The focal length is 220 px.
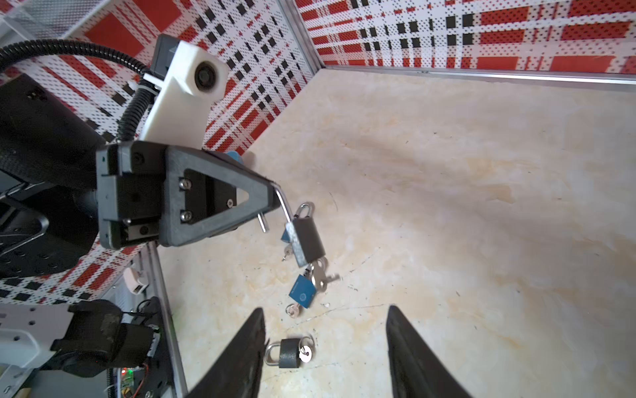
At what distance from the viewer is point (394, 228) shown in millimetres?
338

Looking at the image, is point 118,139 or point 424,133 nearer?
point 118,139

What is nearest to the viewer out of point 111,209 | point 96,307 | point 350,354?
point 111,209

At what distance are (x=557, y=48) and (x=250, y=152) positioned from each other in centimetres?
67.2

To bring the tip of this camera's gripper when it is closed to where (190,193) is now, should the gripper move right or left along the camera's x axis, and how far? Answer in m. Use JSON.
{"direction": "left", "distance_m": 0.093}

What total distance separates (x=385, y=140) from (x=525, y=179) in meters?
0.22

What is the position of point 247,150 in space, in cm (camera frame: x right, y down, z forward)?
(-22.6, -12.6, 67.3)

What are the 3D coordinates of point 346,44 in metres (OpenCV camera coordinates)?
(0.070, -0.405, 0.641)

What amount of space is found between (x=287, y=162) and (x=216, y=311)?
0.33 meters

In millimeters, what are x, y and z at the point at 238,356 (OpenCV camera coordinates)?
(-27, 49, 72)

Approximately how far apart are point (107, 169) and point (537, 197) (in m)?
0.42

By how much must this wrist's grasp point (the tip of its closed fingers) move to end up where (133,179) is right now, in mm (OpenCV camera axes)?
(-121, -60, 49)

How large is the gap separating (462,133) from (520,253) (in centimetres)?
19.5

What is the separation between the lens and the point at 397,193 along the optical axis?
366mm

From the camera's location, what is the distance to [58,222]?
189mm

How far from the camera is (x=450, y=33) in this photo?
0.45 meters

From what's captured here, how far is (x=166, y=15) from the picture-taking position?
0.51 m

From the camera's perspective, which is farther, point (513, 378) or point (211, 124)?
point (211, 124)

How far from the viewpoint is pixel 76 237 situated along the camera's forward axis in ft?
0.66

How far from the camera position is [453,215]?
0.31 meters

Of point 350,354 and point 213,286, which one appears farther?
point 213,286

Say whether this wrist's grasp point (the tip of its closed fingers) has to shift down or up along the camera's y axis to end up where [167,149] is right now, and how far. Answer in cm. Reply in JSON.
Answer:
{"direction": "up", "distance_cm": 8.0}

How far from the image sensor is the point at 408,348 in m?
0.07

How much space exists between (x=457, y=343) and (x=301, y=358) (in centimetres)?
19.1

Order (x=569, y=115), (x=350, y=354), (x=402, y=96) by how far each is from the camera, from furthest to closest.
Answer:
1. (x=402, y=96)
2. (x=569, y=115)
3. (x=350, y=354)

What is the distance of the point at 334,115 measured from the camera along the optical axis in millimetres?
561

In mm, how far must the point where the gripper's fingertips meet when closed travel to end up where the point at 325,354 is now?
245
